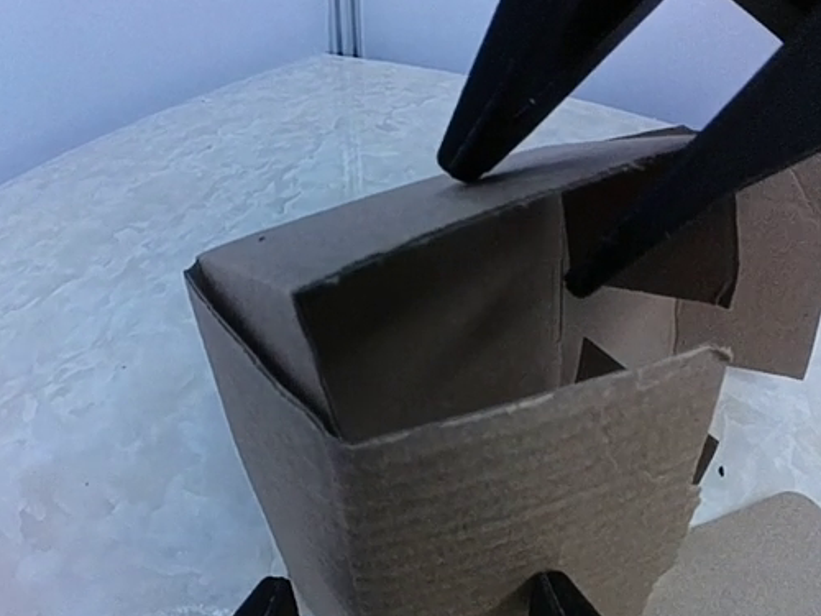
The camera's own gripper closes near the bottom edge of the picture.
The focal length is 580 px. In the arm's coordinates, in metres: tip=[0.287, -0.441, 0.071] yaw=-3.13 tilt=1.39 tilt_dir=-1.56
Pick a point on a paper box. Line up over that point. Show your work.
Paper box: pixel (431, 460)
Spot straight below the gripper: (412, 600)
Gap right in the image ≈ 0.003 m
Gap up in the image ≈ 0.001 m
Image right, in the arm's axes = (cos(yaw), sin(yaw)) = (cos(-3.13), sin(-3.13)) = (-1.000, -0.012)
Image up, in the arm's axes = (-sin(yaw), cos(yaw)) = (0.012, -1.000)
Move = gap right · image right + gap up · image up = 0.003 · (-1.000, -0.012) + 0.001 · (0.012, -1.000) = (-0.003, -0.001) m
Goal = tip + move = (0.287, -0.441) + (-0.003, -0.001) = (0.284, -0.442) m
Length of the move = √((-0.003)² + (-0.001)²) = 0.003 m
Lined up to begin with (within 0.02 m)? 0.003 < 0.02, so yes
